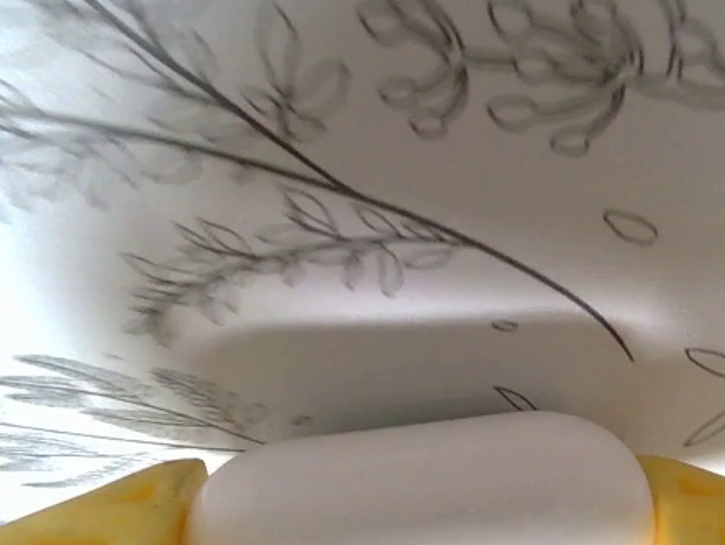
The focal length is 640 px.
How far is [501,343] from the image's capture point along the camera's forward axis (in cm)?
8.1

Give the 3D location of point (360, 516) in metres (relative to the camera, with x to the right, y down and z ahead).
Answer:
(0.000, 0.028, 0.074)

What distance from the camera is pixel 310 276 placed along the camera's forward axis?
0.075 metres

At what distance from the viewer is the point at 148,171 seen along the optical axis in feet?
0.221

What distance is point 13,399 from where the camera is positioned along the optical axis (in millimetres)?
96

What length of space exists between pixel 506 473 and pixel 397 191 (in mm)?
35

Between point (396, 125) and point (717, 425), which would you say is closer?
point (396, 125)

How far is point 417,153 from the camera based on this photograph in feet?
0.207

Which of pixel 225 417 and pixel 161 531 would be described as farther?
pixel 225 417

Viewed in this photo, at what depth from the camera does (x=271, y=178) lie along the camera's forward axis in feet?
0.219

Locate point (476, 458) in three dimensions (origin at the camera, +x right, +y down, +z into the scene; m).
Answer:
(0.014, 0.022, 0.076)

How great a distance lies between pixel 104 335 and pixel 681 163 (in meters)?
0.072

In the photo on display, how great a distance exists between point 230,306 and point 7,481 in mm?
63

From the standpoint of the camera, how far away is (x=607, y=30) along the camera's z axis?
0.175 ft

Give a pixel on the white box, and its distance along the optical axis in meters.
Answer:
(417,521), 0.073 meters

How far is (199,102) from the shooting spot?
6.1cm
